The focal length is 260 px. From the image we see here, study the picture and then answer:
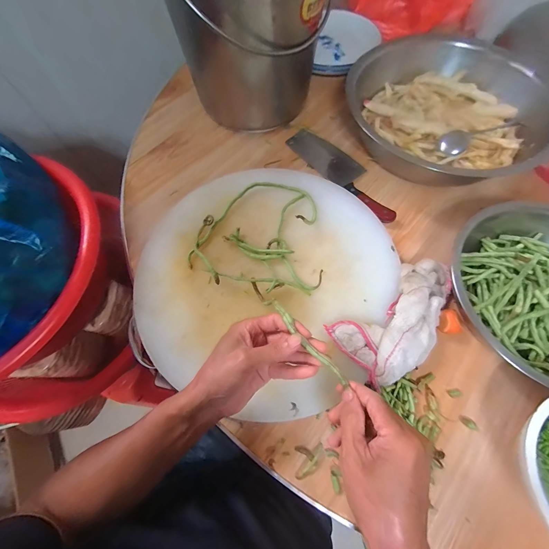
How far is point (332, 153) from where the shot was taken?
0.556 meters

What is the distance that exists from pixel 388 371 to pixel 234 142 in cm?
53.2

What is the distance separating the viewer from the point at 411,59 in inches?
21.21

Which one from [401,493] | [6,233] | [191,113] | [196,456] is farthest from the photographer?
[191,113]

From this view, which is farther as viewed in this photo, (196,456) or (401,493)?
(196,456)

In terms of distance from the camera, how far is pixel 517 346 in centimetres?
38.3

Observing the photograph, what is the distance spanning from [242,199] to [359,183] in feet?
0.765

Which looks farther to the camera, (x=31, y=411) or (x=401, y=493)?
(x=31, y=411)

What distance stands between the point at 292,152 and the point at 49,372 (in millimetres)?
604

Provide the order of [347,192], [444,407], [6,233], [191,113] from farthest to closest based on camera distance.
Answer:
[191,113]
[347,192]
[444,407]
[6,233]

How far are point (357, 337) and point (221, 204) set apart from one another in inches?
12.30

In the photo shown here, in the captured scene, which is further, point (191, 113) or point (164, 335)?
point (191, 113)

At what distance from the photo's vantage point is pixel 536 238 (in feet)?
1.428

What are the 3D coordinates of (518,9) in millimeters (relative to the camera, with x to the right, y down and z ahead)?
(581, -631, 631)

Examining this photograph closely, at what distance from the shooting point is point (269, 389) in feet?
1.210

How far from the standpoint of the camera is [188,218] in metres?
0.455

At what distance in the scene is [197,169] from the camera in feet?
1.818

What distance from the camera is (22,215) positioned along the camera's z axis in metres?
0.313

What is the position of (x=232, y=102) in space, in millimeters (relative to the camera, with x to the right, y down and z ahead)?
(-89, -365, 562)

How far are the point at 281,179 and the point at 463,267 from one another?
34.0 centimetres

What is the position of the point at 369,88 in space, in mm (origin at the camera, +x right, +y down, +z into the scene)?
(198, -388, 551)

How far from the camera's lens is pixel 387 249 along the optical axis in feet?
1.437

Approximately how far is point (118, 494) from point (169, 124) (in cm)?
65.2
